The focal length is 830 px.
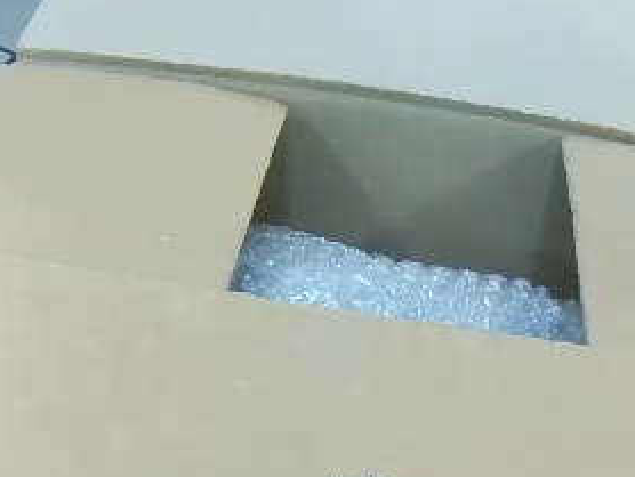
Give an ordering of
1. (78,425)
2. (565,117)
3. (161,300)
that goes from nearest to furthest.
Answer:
(78,425) < (161,300) < (565,117)

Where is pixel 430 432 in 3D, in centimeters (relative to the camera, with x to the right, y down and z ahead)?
(2.6, 4.4, 18.4)

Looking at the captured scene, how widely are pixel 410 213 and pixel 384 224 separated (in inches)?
0.48

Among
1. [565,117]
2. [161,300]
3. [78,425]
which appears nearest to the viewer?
[78,425]

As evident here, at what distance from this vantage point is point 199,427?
181 millimetres

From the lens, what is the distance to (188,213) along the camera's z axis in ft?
0.837

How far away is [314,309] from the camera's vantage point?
215 millimetres

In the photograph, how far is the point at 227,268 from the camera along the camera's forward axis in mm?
238

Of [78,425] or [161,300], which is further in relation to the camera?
[161,300]

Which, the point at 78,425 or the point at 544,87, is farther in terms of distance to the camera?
the point at 544,87

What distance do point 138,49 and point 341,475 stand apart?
0.214 m

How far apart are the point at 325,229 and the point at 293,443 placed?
0.186 m

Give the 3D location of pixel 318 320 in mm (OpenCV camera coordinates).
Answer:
(0, 21, 211)

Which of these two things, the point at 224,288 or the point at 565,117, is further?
the point at 565,117

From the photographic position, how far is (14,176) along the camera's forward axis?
264mm

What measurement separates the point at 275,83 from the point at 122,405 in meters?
0.173

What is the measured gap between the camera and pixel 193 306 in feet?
0.700

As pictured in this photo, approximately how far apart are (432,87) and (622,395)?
16.1cm

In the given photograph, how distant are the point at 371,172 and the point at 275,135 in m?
0.057

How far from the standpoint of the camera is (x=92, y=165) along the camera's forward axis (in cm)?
27.2

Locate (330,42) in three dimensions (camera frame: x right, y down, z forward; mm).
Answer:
(5, -80, 329)

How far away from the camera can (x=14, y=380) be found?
7.42 inches

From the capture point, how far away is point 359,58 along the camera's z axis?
0.325 metres
